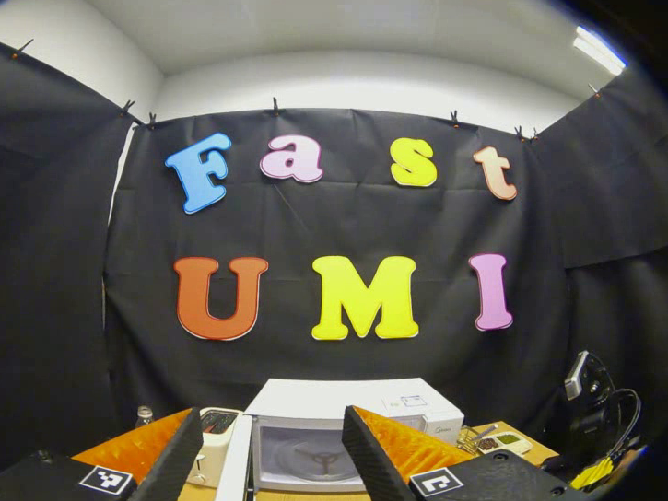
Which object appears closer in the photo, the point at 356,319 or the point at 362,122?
the point at 356,319

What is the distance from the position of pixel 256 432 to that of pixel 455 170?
1105 millimetres

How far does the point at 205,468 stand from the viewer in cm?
36.0

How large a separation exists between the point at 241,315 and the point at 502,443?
880 millimetres

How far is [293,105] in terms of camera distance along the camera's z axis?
1.07 metres

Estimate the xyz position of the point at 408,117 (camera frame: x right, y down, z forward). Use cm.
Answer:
(32.9, -62.5, 108.2)

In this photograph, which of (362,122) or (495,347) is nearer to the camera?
(495,347)

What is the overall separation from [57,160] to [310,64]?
1.75 metres

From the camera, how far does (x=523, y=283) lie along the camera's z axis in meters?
0.89

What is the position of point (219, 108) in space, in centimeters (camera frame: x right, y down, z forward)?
(-44.8, -70.9, 105.6)

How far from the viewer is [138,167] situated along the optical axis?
2.942 ft

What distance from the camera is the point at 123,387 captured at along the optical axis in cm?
67.7

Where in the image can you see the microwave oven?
(341, 406)

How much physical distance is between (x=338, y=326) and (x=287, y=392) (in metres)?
0.32

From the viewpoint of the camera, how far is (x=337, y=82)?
5.330 feet

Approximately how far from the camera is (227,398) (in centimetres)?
71.8

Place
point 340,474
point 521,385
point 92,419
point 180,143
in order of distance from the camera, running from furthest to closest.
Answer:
point 180,143 > point 521,385 > point 92,419 > point 340,474

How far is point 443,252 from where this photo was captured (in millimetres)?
923
